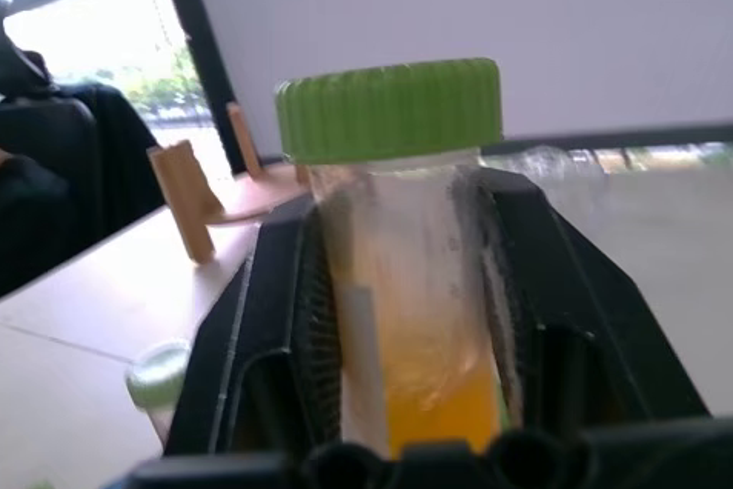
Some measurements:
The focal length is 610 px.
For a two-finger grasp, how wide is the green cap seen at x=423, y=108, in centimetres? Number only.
1.2
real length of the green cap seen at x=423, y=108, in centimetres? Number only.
3.1
